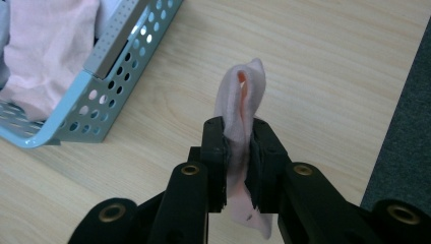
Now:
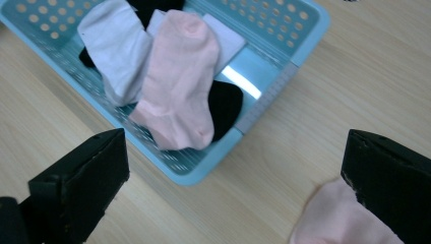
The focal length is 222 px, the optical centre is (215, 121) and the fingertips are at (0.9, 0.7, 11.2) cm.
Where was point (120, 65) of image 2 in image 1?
out of view
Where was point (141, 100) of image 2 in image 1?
[12, 75]
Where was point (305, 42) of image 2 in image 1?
out of view
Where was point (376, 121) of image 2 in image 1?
[284, 39]
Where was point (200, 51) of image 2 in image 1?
[75, 8]
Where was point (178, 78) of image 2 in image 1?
[49, 42]
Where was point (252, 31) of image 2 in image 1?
out of view
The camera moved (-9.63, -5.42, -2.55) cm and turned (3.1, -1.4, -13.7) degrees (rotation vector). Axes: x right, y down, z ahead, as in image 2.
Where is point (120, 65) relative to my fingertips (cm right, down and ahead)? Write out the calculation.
In image 1: out of view, so can't triangulate
Estimated depth ≈ 26.4 cm
Right of the camera = (x - centre x) * depth / focal length = (120 - 215) * 26.4 / 222 = -11.3 cm
Down from the camera = (y - centre y) * depth / focal length = (65 - 121) * 26.4 / 222 = -6.7 cm
From the fingertips = (right, down, depth) - fingertips = (-11.3, -6.7, 26.4) - (0.9, 0.7, 11.2) = (-12.2, -7.4, 15.2) cm
Between the fingers? no
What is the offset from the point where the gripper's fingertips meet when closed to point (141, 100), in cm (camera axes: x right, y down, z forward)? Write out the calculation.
In image 1: (12, 75)
Lens distortion: small
Without the rotation = (12, 75) rotated by (-3.1, 1.4, 13.7) degrees = (39, 44)
Shift in x = 39 - 141 = -102 px
Pixels from centre = 39 - 215 = -176 px
Depth = (focal length * move right - pixels from centre * move ahead) / shift = (222 * (-9.63) - (-176) * (-2.55)) / (-102) = (-2137.86 - 448.8) / (-102) = -2586.66 / (-102) = 25.4 cm
Right of the camera = (x - centre x) * depth / focal length = (141 - 215) * 25.4 / 222 = -8.5 cm
Down from the camera = (y - centre y) * depth / focal length = (100 - 121) * 25.4 / 222 = -2.4 cm
From the fingertips = (right, down, depth) - fingertips = (-8.5, -2.4, 25.4) - (0.9, 0.7, 11.2) = (-9.4, -3.1, 14.2) cm
Between the fingers? no
